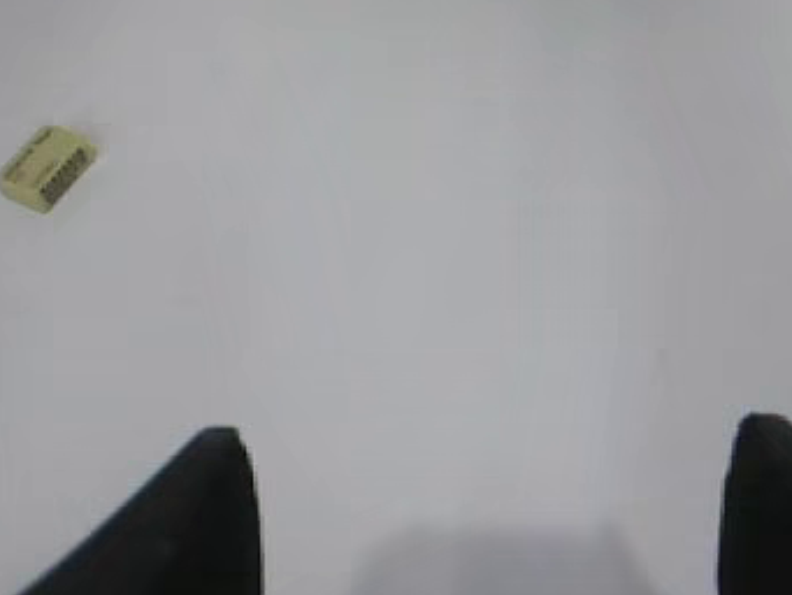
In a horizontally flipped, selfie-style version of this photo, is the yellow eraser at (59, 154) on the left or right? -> Right.
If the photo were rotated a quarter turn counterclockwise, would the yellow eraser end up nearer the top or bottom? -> Bottom.
